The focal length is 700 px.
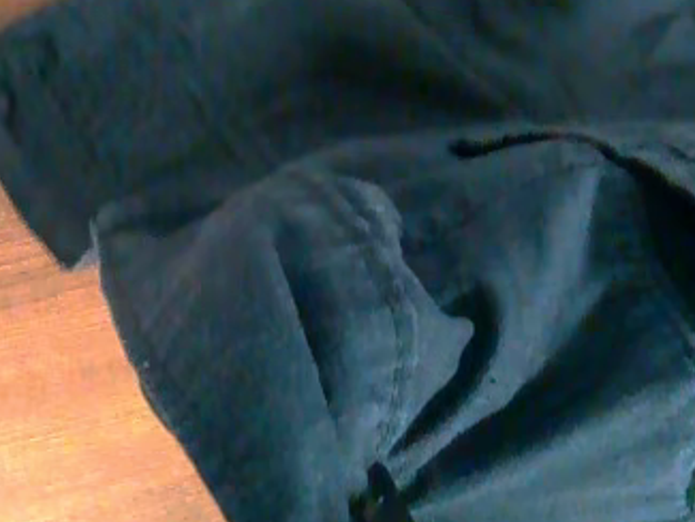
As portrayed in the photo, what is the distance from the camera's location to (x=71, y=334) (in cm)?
34.2

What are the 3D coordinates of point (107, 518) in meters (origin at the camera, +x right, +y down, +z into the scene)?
(-0.118, 0.127, 0.339)

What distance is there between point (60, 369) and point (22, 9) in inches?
7.18

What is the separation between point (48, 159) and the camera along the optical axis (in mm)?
341

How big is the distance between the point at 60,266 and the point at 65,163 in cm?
5.1

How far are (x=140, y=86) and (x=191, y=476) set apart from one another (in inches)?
7.82

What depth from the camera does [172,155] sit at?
1.143 ft

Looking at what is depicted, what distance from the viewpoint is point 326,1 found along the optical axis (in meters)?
0.365

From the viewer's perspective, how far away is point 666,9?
42.4 cm

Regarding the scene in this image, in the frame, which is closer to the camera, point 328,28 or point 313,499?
point 313,499

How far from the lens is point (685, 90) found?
1.405 ft

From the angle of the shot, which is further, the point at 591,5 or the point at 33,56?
the point at 591,5

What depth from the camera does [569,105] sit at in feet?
1.270

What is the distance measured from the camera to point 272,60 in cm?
36.0

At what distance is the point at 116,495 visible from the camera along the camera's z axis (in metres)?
0.341

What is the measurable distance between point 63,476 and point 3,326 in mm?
78

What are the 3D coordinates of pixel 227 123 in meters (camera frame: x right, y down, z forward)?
(-0.061, -0.070, 0.354)

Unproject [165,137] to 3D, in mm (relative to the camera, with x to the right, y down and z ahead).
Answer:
(-92, -62, 349)

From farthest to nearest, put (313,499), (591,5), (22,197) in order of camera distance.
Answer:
(591,5), (22,197), (313,499)

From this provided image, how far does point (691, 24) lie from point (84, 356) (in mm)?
405

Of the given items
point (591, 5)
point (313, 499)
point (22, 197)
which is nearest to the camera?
point (313, 499)

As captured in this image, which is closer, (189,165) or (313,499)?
(313,499)
